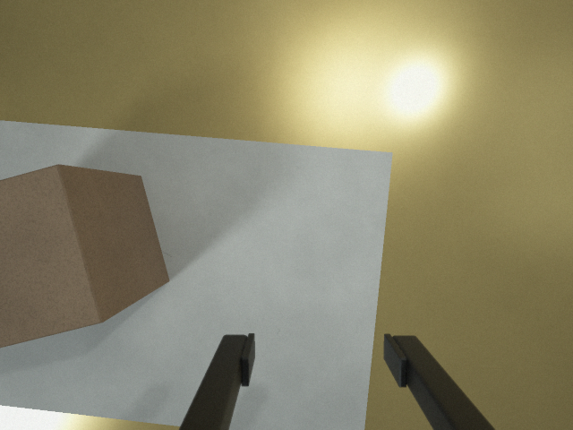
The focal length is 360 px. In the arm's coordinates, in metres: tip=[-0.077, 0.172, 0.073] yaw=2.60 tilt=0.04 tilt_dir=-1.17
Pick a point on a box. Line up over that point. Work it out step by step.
Box: at (73, 250)
Going straight down, the gripper lands at: (310, 269)
Gap right in the image ≈ -0.126 m
Gap up in the image ≈ 0.028 m
Image right, in the arm's axes = (cos(yaw), sin(yaw)) = (cos(2.60), sin(2.60)) = (-0.857, 0.516)
Image up, in the arm's axes = (-sin(yaw), cos(yaw)) = (-0.516, -0.857)
Move = gap right × image right + gap up × image up = -0.126 × (-0.857, 0.516) + 0.028 × (-0.516, -0.857) = (0.094, -0.089) m
New position = tip + move = (-0.077, 0.172) + (0.094, -0.089) = (0.017, 0.083) m
Length of the move = √(0.094² + (-0.089)²) = 0.129 m
Lined up already (within 0.02 m)? 0.129 ≥ 0.02, so no
